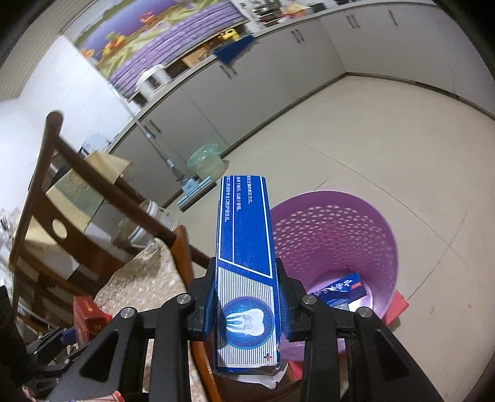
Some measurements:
**Does the blue printed box near (248,310) fit in 7 centimetres of space side to side? Return a boolean.**
true

**The purple perforated basket and the blue printed box near (248,310): which one is nearer to the camera?**
the blue printed box

**Estimate the camera's range to the mop.**
132.0 centimetres

